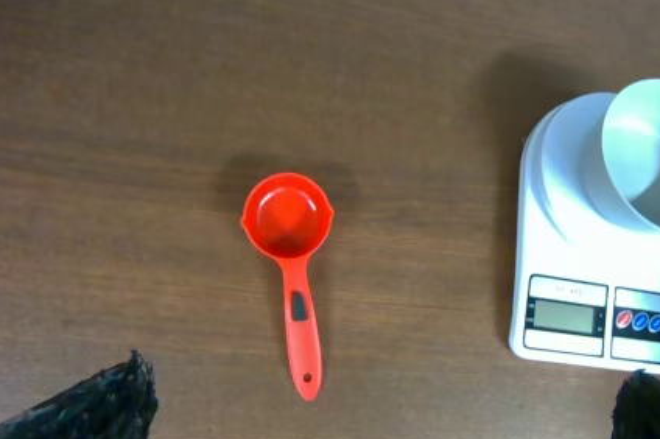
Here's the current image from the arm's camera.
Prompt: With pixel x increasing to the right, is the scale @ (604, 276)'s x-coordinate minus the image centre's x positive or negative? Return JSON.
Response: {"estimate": "positive"}

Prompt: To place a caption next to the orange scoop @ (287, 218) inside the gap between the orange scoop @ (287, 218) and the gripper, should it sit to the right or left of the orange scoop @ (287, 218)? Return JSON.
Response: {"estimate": "right"}

